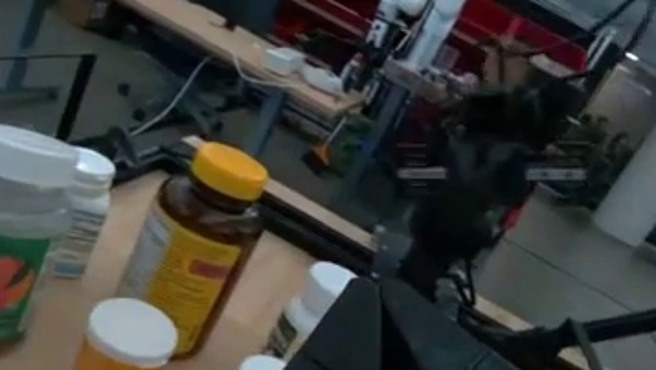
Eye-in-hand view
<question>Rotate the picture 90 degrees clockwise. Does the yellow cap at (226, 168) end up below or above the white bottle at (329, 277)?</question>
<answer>above</answer>
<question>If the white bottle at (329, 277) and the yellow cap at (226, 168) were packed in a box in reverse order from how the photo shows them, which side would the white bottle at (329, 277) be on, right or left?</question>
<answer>left</answer>
